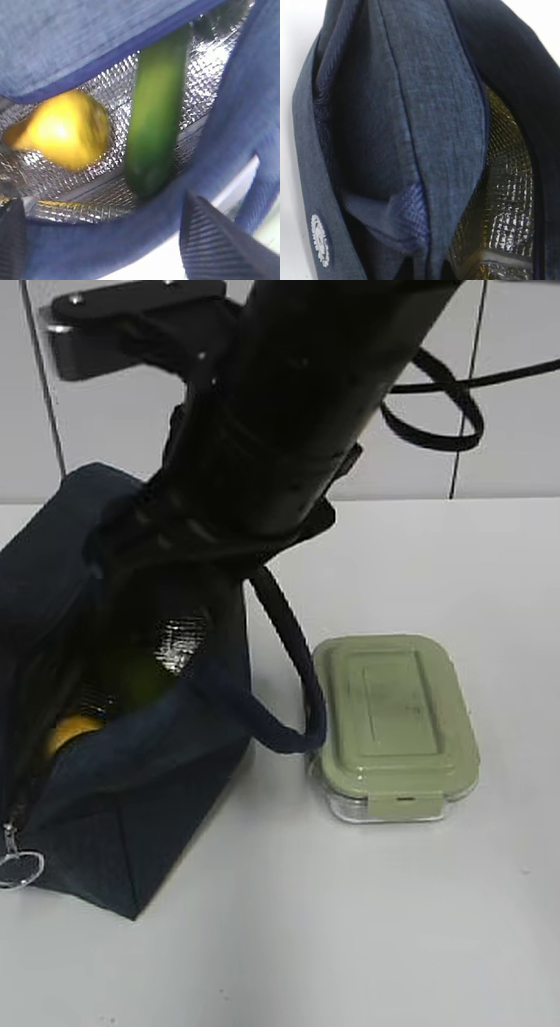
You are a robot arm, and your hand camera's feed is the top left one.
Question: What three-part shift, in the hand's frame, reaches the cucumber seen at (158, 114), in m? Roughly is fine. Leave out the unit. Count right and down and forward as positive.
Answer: (+0.04, +0.00, +0.11)

